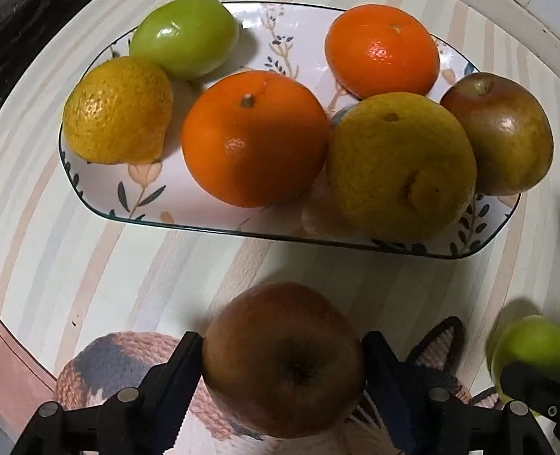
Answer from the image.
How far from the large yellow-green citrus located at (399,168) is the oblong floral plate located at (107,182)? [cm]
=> 13.8
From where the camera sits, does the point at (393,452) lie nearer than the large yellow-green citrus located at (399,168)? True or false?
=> False.
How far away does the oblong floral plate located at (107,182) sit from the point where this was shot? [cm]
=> 13.6
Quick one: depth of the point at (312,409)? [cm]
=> 7.5
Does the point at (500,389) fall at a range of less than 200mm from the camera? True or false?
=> True.
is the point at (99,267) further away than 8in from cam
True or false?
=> False.
